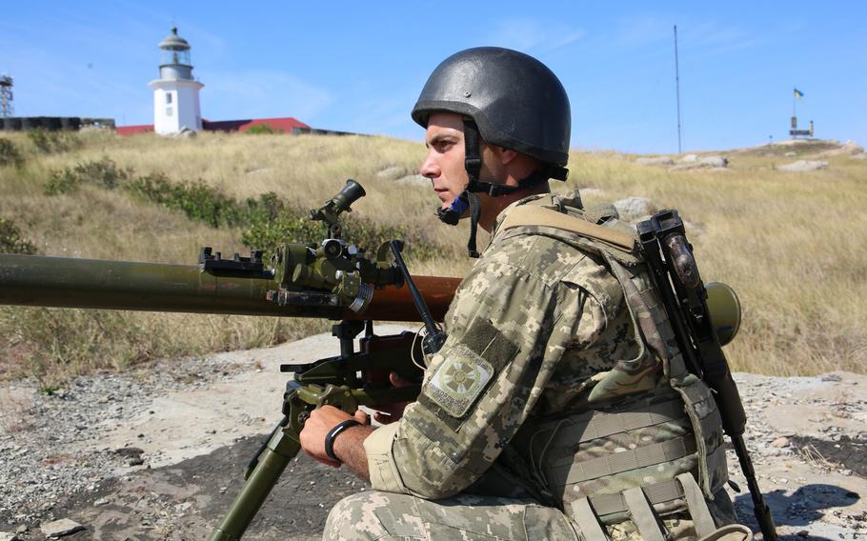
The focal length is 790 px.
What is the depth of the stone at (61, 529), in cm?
346.3
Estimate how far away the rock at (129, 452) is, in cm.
441.4
